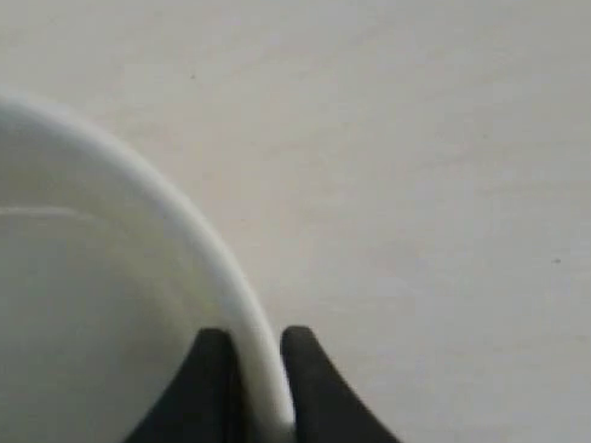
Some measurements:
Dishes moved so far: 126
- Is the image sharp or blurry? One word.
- Blurry
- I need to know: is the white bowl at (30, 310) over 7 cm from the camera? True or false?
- True.
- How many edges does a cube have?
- A cube has 12 edges.
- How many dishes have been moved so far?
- So far, 126 dishes have been moved.
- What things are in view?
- A pale round dish, dark gripper fingers, a light surface
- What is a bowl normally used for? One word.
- Holding
